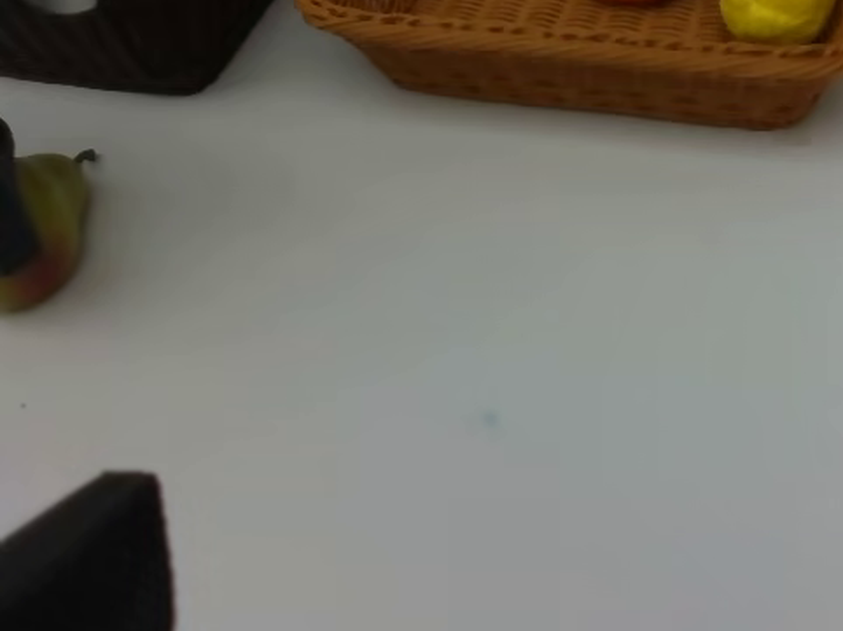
Determine how far the end effector tips are from the orange-tan basket seen at 595,81. In centimeters, please. Just the number.
Answer: 42.9
